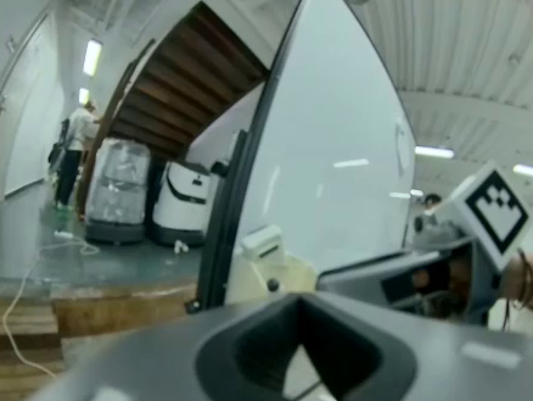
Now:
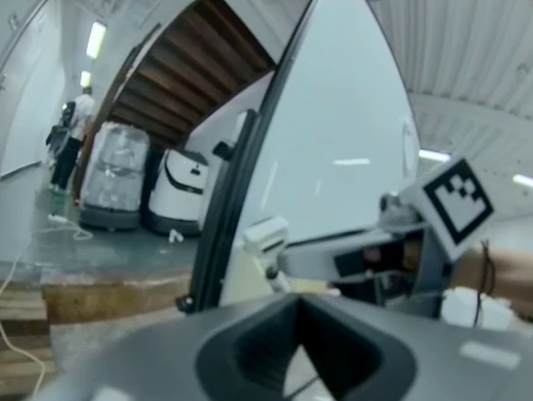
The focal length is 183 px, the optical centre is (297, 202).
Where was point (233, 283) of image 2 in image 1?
[234, 288]
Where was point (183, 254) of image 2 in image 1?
[188, 264]
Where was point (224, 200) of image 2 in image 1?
[223, 209]
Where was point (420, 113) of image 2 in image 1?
[415, 111]
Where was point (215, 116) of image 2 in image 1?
[214, 126]
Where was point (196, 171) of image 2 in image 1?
[198, 181]
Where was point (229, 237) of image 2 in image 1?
[229, 244]
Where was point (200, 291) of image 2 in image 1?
[205, 297]
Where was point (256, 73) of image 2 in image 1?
[251, 82]
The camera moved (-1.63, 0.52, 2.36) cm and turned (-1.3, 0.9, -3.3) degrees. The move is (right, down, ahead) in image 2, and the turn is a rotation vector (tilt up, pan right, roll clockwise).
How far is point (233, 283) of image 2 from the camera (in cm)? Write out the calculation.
Same point in image 1: (234, 288)
Lens distortion: too large to triangulate
Depth by eye ≈ 21.3 cm
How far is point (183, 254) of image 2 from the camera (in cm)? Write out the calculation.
Same point in image 1: (188, 264)
Lens distortion: too large to triangulate
Depth by eye ≈ 162.4 cm
